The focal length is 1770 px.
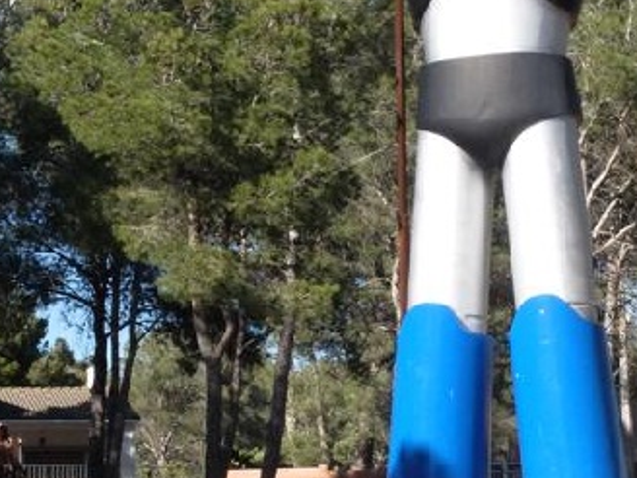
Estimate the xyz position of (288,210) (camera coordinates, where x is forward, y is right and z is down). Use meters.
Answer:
(25.37, -0.43, -0.41)

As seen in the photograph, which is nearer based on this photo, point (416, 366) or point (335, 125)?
point (416, 366)

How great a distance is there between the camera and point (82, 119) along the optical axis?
26.2 m

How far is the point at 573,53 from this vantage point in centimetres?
2781

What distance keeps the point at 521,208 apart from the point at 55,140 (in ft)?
49.4

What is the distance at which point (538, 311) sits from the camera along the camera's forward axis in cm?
1419

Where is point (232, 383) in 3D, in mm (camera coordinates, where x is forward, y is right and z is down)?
(33329, -1629, 2726)

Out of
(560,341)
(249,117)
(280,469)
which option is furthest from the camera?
(280,469)

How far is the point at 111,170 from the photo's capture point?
89.4ft

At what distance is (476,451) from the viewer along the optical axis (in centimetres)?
1447

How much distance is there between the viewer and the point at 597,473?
13895 millimetres

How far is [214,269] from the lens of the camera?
24855 millimetres

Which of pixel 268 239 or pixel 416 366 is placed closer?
pixel 416 366

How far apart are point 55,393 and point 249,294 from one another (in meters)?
30.4

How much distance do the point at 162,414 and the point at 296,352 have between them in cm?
2579

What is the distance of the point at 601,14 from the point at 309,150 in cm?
541

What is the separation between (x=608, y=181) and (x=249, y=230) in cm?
674

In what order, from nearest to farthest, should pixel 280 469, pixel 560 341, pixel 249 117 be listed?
pixel 560 341 → pixel 249 117 → pixel 280 469

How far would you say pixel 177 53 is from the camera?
1000 inches

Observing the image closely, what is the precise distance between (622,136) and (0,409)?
2740 centimetres

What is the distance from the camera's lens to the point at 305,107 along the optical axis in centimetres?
2604

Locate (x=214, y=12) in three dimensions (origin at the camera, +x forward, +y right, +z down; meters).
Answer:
(26.12, -1.54, -3.35)

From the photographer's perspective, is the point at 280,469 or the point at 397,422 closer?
the point at 397,422
